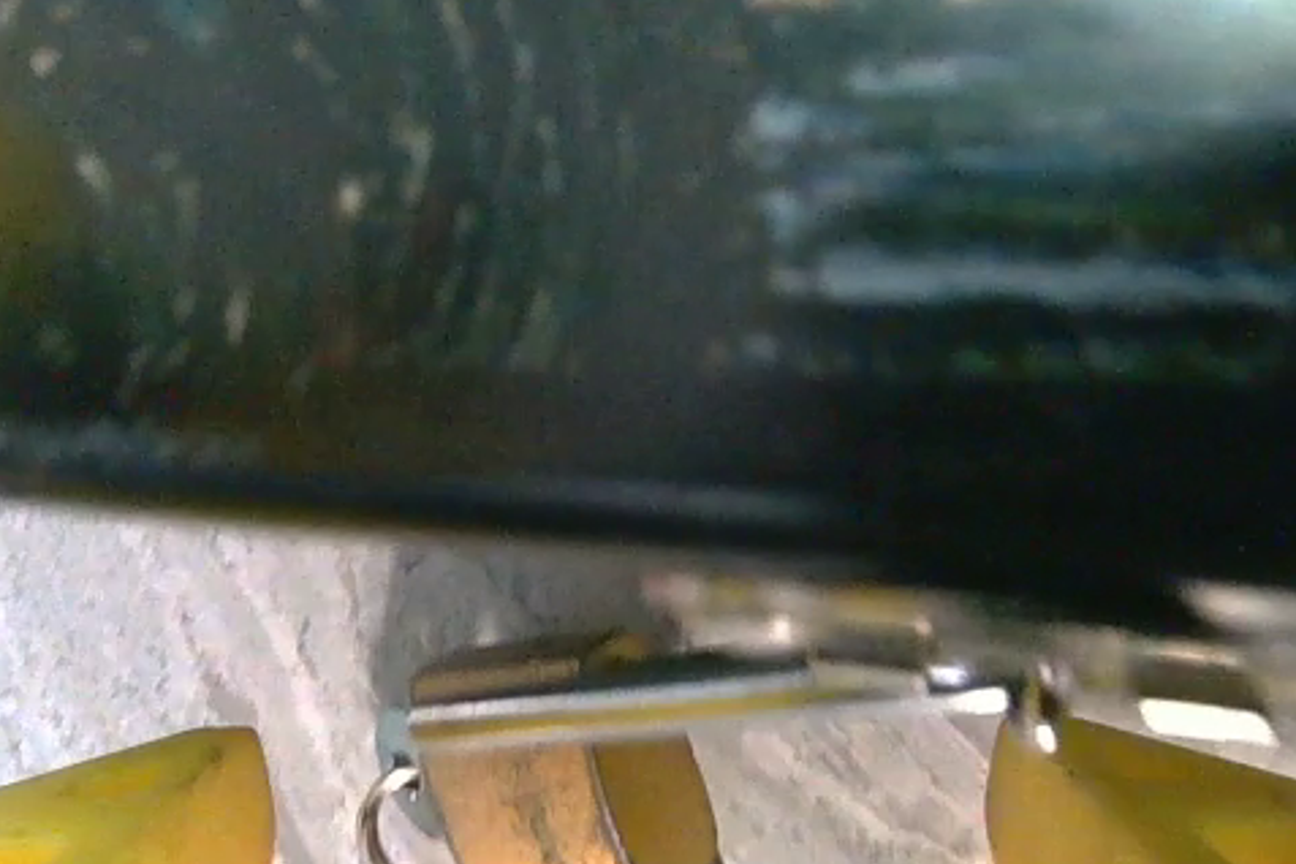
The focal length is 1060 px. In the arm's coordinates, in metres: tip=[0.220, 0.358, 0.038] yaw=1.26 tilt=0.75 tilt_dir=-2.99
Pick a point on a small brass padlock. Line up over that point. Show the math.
Small brass padlock: pixel (544, 843)
Spot straight below the gripper: (632, 775)
Error right in the picture ≈ -0.009 m
Error up in the picture ≈ -0.007 m
Picture right, in the arm's axes = (cos(yaw), sin(yaw)) = (cos(1.26), sin(1.26)) = (0.306, 0.952)
Picture up, in the arm's axes = (-sin(yaw), cos(yaw)) = (-0.952, 0.306)
Move = error right × picture right + error up × picture up = -0.009 × (0.306, 0.952) + (-0.007) × (-0.952, 0.306) = (0.004, -0.011) m
Goal = tip + move = (0.220, 0.358) + (0.004, -0.011) = (0.224, 0.347) m
Length of the move = √(0.004² + (-0.011)²) = 0.012 m
Lined up already (within 0.02 m)? 0.012 < 0.02, so yes
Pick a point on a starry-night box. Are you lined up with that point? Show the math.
Starry-night box: pixel (430, 99)
Spot straight below the gripper: (632, 775)
Error right in the picture ≈ 0.022 m, after correcting for the viewing angle (in raw pixels, the point is left of the landing spot)
Error up in the picture ≈ 0.029 m
Picture right, in the arm's axes = (cos(yaw), sin(yaw)) = (cos(1.26), sin(1.26)) = (0.306, 0.952)
Picture up, in the arm's axes = (-sin(yaw), cos(yaw)) = (-0.952, 0.306)
Move = error right × picture right + error up × picture up = 0.022 × (0.306, 0.952) + 0.029 × (-0.952, 0.306) = (-0.021, 0.030) m
Goal = tip + move = (0.220, 0.358) + (-0.021, 0.030) = (0.199, 0.388) m
Length of the move = √((-0.021)² + 0.030²) = 0.037 m
Lined up (within 0.02 m)? 0.037 ≥ 0.02, so no
